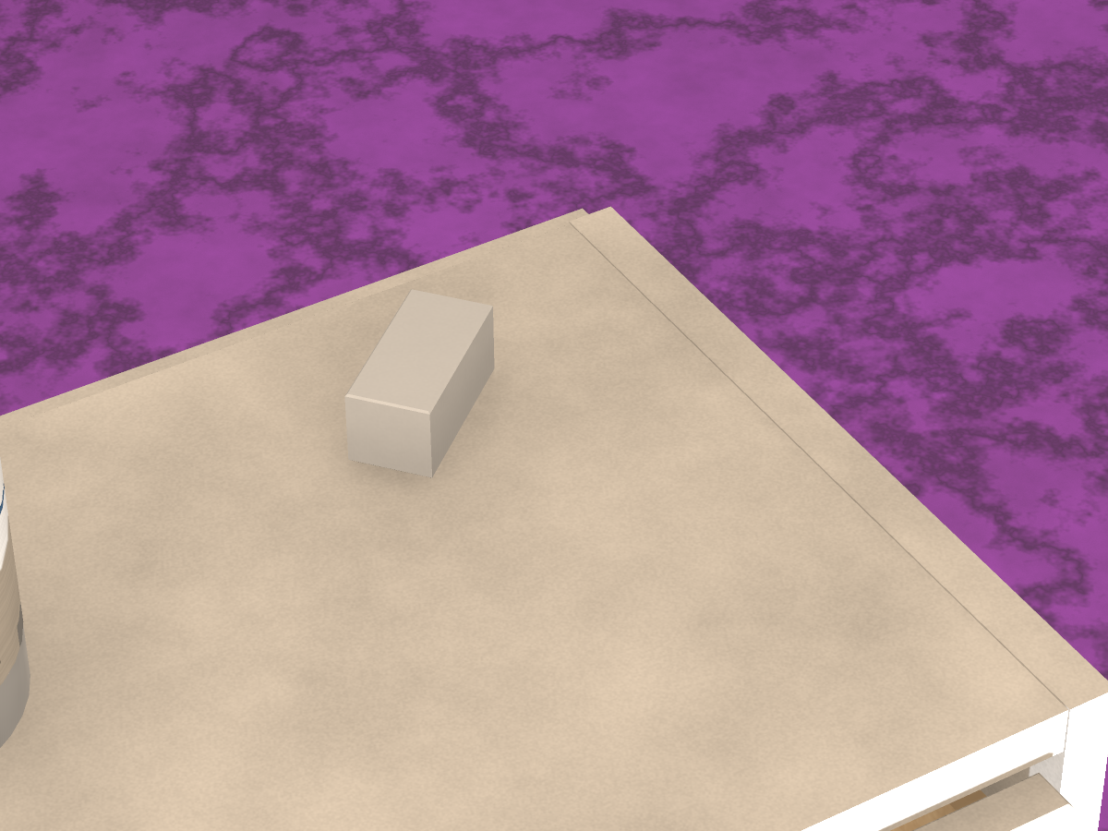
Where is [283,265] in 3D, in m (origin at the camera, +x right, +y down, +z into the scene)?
(-0.225, -0.125, 2.879)

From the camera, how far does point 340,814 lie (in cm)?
68.4

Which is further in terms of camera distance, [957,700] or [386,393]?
[386,393]

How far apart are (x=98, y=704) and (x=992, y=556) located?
1.93 meters

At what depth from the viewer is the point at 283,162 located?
9.826 ft

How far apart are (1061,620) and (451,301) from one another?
5.925ft

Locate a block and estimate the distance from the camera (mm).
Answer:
(420,383), 759 mm

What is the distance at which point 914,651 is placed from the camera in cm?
71.9

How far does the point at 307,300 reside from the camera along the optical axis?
284.2cm

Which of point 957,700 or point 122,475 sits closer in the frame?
point 957,700

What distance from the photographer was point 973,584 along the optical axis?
734 mm

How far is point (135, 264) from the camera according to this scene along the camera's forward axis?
2882mm

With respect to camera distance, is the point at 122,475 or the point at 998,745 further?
the point at 122,475

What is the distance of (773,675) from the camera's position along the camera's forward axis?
71.4cm

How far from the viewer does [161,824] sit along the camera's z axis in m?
0.68

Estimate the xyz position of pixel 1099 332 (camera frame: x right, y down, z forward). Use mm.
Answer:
(441, -67, 2801)

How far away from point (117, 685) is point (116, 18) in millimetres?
2517

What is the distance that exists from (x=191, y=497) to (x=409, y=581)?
0.06 m
